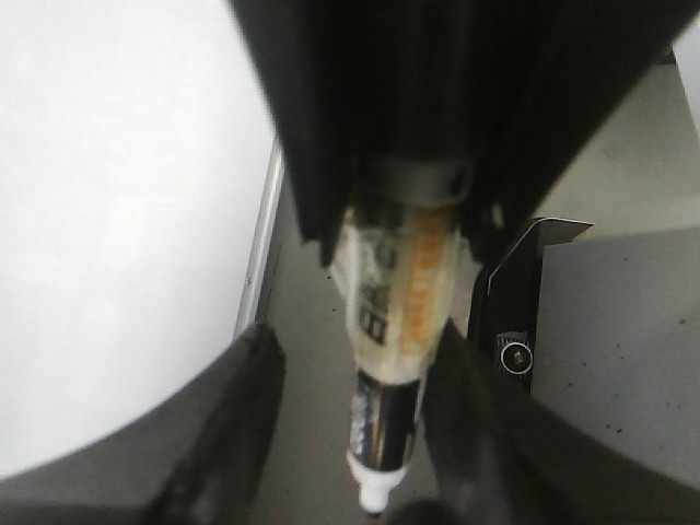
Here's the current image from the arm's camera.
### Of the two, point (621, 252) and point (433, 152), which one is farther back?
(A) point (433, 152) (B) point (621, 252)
B

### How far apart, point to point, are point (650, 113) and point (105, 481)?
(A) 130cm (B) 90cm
A

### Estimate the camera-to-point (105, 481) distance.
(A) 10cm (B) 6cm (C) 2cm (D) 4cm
B

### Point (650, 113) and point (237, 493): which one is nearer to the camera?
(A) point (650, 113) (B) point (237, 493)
B

